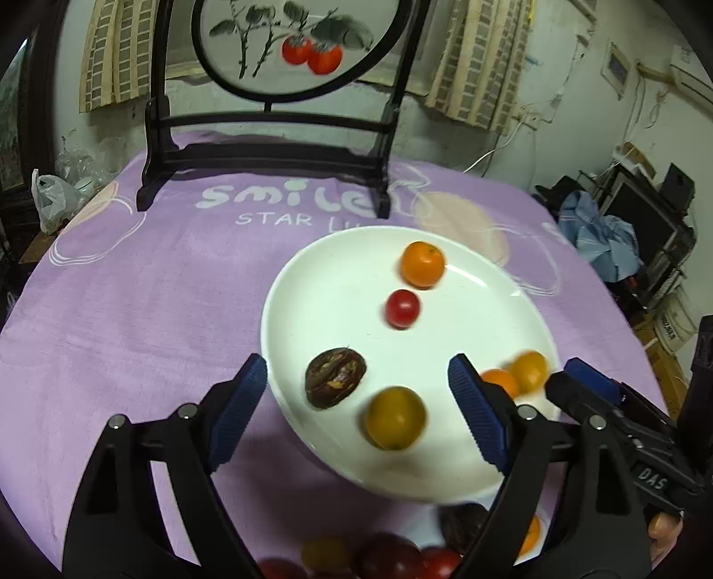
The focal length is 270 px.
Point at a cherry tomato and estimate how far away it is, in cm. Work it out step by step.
Location: (402, 309)
Opposite edges: (392, 327), (411, 291)
Size in pixels = sqrt((411 - 392)^2 + (327 - 291)^2) = 41 px
Real size: about 3.2 cm
Distance from the camera = focal length * real size / size in pixels = 270 * 3.2 / 41 = 21.1 cm
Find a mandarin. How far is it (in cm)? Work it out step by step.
Location: (422, 263)
Opposite edges: (401, 255), (442, 275)
Size in pixels = sqrt((442 - 401)^2 + (275 - 255)^2) = 46 px
Real size: about 4.4 cm
Distance from the camera = focal length * real size / size in pixels = 270 * 4.4 / 46 = 25.8 cm
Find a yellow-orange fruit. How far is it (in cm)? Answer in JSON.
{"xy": [529, 371], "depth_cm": 17.5}
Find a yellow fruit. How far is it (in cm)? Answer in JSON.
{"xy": [395, 417], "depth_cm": 13.7}
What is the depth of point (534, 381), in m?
0.170
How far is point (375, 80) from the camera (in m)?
0.763
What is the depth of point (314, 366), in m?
0.162
